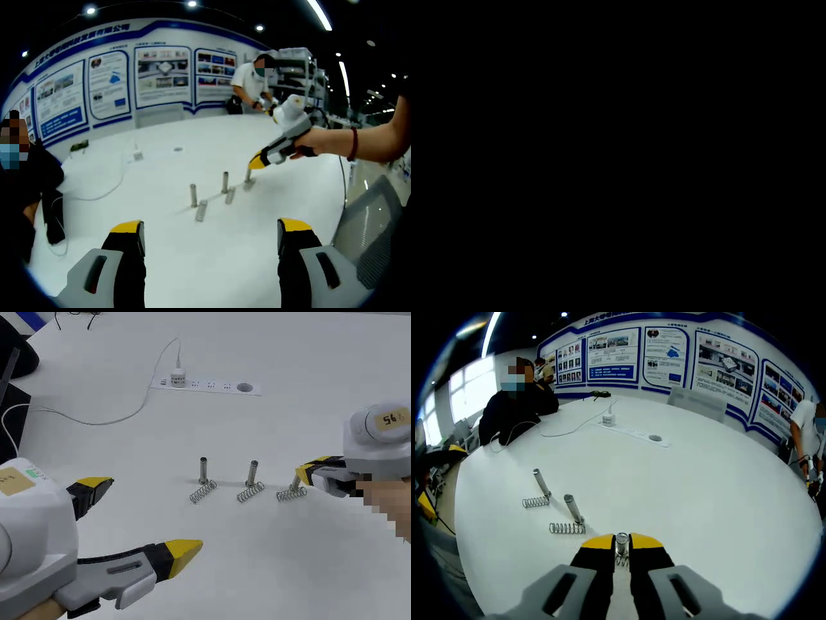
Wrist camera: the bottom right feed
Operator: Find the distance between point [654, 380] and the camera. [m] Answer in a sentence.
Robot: Relative to the camera, point [654, 380] sits at a depth of 1.731 m.
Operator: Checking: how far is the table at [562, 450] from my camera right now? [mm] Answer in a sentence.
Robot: Along the camera's viewing axis, the table at [562, 450] is 331 mm out.
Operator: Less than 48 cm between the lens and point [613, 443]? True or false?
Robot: True
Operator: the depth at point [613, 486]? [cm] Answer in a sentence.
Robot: Point [613, 486] has a depth from the camera of 24.2 cm.
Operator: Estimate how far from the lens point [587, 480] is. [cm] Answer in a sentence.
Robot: The z-distance from the camera to point [587, 480] is 25.0 cm.
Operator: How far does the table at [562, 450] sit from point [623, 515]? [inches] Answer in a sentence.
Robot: Between point [623, 515] and the table at [562, 450], the distance is 9.5 in.
